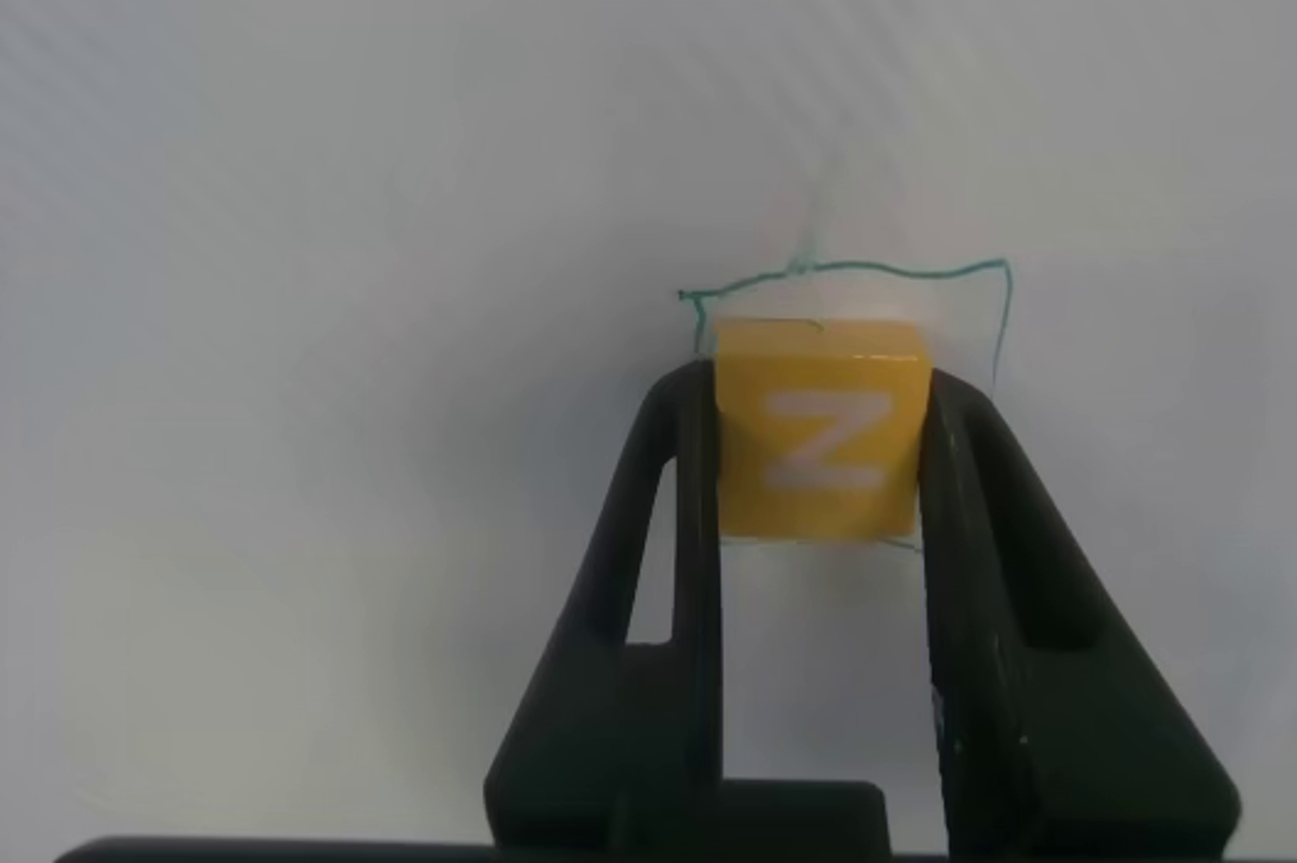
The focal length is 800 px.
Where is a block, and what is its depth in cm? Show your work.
Location: (820, 381)
Opposite edges: (823, 322), (823, 538)
Size in the image = 538 - 322 = 216 px
Actual size ≈ 3.3 cm
Depth = focal length × actual size / size in the image = 800 × 3.3 / 216 = 12.2 cm
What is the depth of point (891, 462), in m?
0.12
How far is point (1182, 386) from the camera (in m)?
0.13
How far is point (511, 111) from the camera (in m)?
0.11
